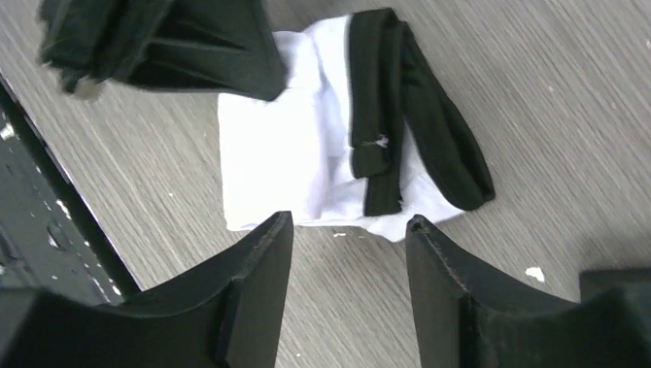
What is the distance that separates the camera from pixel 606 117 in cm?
20.5

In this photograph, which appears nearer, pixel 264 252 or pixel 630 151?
pixel 264 252

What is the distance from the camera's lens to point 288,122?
0.207 m

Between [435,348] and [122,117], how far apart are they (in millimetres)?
220

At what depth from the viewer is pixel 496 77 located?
0.697 feet

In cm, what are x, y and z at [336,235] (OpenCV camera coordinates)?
(0.7, 2.8, 23.1)

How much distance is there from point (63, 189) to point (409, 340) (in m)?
0.218

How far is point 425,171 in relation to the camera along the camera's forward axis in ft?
0.665

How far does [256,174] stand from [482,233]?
0.398 ft

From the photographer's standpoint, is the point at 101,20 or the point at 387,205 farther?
the point at 387,205

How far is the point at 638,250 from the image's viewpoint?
0.676ft

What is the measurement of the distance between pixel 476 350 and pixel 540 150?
0.581 feet

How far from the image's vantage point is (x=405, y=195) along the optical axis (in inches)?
8.26

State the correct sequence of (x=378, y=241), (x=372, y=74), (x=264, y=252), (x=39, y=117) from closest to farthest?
1. (x=264, y=252)
2. (x=372, y=74)
3. (x=378, y=241)
4. (x=39, y=117)

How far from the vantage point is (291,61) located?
0.208 m

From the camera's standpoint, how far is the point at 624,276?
19.6cm

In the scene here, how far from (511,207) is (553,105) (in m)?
0.057

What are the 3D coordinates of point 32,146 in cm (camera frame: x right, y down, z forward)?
(-17.3, -2.3, 25.9)

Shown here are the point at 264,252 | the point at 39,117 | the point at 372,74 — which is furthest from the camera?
the point at 39,117

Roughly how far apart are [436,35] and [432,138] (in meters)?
0.062

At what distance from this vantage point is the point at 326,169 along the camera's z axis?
0.208 meters

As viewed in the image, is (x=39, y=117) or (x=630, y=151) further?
(x=39, y=117)

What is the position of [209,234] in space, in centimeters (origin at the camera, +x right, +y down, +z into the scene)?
(-6.5, 2.8, 24.3)
